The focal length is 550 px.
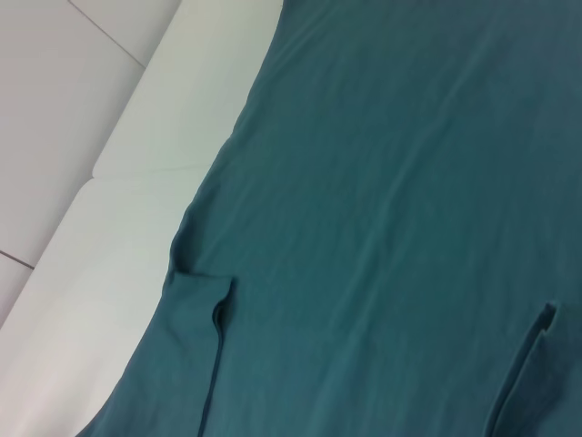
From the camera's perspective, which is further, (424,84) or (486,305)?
(424,84)

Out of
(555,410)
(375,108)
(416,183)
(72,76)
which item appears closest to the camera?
(555,410)

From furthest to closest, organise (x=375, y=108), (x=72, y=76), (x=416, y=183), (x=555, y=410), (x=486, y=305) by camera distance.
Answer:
(x=72, y=76) > (x=375, y=108) > (x=416, y=183) > (x=486, y=305) > (x=555, y=410)

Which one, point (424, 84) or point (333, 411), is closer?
point (333, 411)

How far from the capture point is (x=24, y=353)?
2.307 feet

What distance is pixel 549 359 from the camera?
0.290 m

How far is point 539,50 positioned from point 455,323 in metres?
0.227

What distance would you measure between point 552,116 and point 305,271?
22.1 cm

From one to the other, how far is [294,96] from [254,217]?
15.5cm

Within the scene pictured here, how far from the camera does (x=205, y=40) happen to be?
2.769 ft

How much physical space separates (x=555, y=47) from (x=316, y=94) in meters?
0.240

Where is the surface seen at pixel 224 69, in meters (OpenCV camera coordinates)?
(-0.099, -0.206, 0.755)

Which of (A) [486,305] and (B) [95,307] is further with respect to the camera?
(B) [95,307]

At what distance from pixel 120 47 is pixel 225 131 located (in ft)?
1.148

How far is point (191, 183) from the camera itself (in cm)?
65.9

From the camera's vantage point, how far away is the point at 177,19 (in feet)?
3.166

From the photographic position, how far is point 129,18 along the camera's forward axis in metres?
0.917

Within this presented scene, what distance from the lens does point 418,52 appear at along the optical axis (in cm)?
51.8

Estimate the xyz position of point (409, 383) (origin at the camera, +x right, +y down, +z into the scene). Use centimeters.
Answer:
(7.3, 10.5, 35.7)

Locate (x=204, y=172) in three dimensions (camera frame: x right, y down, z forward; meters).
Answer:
(-0.110, -0.057, 0.654)

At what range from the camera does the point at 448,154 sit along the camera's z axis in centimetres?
43.3

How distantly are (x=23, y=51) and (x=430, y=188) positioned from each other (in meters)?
0.649

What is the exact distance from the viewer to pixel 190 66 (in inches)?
32.80
